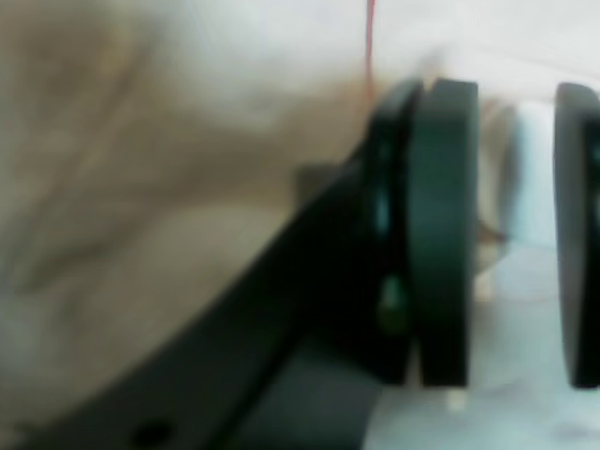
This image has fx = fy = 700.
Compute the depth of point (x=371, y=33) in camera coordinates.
14.9 centimeters

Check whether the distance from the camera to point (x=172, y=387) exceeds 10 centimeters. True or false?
false

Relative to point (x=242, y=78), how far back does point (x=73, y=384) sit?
2.6 centimeters

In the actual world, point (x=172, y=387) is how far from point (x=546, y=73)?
10.9 centimeters

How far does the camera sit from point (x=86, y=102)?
16.4 centimeters

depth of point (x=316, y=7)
15.0 centimeters

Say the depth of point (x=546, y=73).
14.5 centimeters

